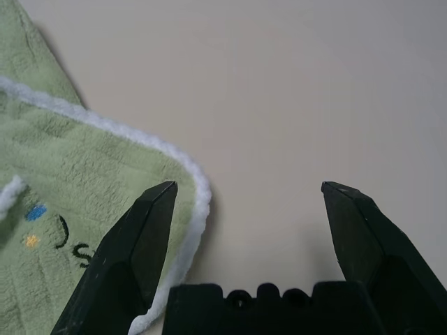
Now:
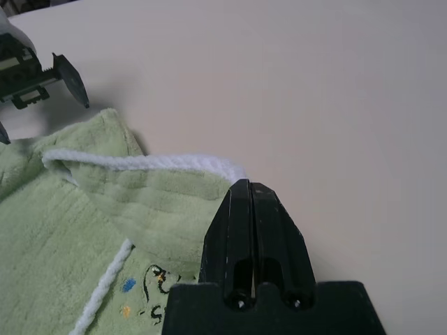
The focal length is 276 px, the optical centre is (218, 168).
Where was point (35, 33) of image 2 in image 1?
out of view
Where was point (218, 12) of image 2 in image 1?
out of view
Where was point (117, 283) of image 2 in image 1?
[20, 207]
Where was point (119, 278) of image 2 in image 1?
[22, 202]
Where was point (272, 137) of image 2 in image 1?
[216, 59]
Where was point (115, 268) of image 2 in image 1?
[17, 188]
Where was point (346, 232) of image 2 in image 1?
[287, 160]
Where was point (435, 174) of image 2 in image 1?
[363, 114]
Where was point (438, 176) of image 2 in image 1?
[365, 116]
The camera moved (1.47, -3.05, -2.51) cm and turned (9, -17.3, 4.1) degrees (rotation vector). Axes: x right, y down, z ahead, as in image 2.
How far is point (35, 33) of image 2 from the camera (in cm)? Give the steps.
In image 1: out of view, so can't triangulate
Depth by eye ≈ 51.7 cm
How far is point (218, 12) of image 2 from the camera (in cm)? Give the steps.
In image 1: out of view, so can't triangulate
Depth by eye ≈ 46.2 cm
